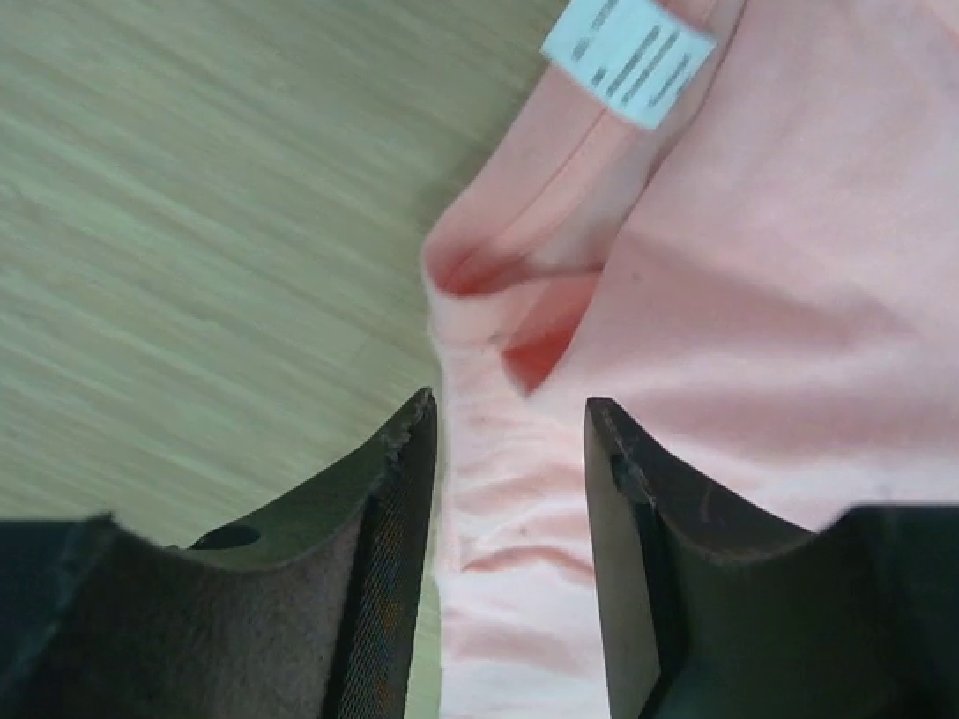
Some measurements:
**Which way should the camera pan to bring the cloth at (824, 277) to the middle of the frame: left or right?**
Right

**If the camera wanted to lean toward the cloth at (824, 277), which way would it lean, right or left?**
Right

